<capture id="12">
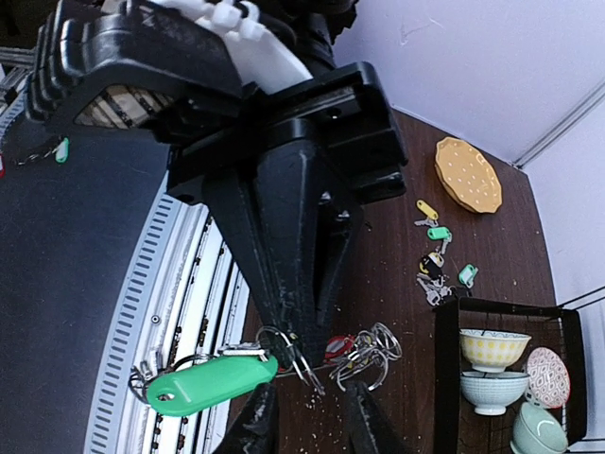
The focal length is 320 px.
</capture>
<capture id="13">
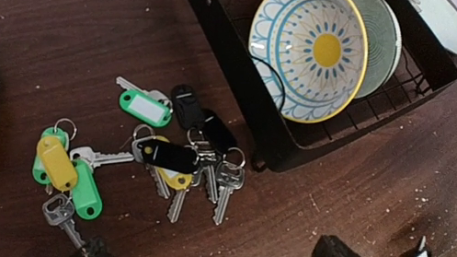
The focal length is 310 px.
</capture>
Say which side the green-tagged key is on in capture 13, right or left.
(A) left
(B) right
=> (A)
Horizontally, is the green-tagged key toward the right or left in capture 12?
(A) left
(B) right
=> (A)
